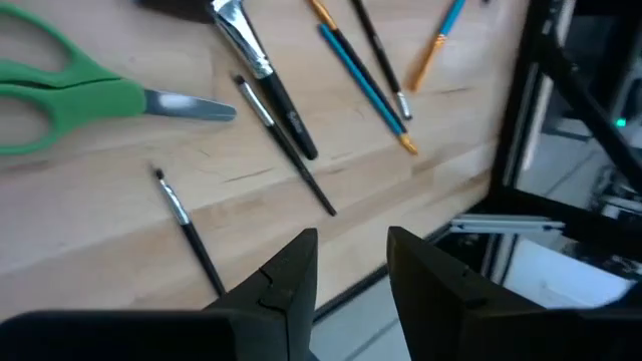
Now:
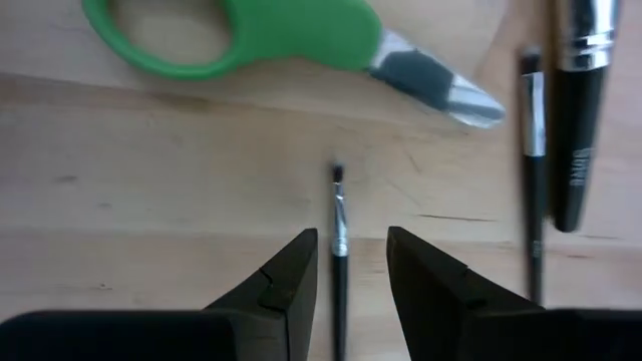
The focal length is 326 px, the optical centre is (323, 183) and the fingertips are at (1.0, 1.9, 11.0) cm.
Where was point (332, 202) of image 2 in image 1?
[164, 193]
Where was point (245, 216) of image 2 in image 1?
[108, 222]
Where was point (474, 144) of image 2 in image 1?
[235, 130]
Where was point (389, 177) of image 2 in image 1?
[193, 166]
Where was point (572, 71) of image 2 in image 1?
[261, 78]
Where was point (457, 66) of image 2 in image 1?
[199, 94]
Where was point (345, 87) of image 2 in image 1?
[138, 125]
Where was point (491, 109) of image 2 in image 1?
[229, 110]
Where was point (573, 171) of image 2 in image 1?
[294, 125]
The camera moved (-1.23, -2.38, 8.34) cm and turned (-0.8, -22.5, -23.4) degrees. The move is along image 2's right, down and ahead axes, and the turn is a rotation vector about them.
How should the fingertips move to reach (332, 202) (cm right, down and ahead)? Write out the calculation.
Match in image 1: (164, 193)
Lens distortion: small
Corrected for the turn = (164, 193) rotated by (0.8, 22.5, 23.4) degrees = (309, 154)
Shift in y = 154 - 202 = -48 px
Pixels from centre = 154 - 183 = -29 px
Depth = (focal length · move down - pixels from centre · move ahead) / shift = (326 · (-2.38) - (-29) · 8.34) / (-48) = (-775.88 - (-241.86)) / (-48) = -534.02 / (-48) = 11.1 cm
Right of the camera = (x - centre x) · depth / focal length = (332 - 323) · 11.1 / 326 = 0.3 cm
Down from the camera = (y - centre y) · depth / focal length = (202 - 183) · 11.1 / 326 = 0.6 cm
Offset = (right, down, depth) - fingertips = (0.3, 0.6, 11.1) - (1.0, 1.9, 11.0) = (-0.7, -1.3, 0.1) cm
Would closing now pinch that exact spot? maybe
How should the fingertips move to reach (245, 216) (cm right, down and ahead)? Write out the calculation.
Match in image 1: (108, 222)
Lens distortion: small
Corrected for the turn = (108, 222) rotated by (0.8, 22.5, 23.4) degrees = (260, 160)
Shift in y = 160 - 216 = -56 px
Pixels from centre = 160 - 183 = -23 px
Depth = (focal length · move down - pixels from centre · move ahead) / shift = (326 · (-2.38) - (-23) · 8.34) / (-56) = (-775.88 - (-191.82)) / (-56) = -584.06 / (-56) = 10.4 cm
Right of the camera = (x - centre x) · depth / focal length = (245 - 323) · 10.4 / 326 = -2.5 cm
Down from the camera = (y - centre y) · depth / focal length = (216 - 183) · 10.4 / 326 = 1.1 cm
Offset = (right, down, depth) - fingertips = (-2.5, 1.1, 10.4) - (1.0, 1.9, 11.0) = (-3.5, -0.8, -0.6) cm
Would closing now pinch that exact spot? maybe
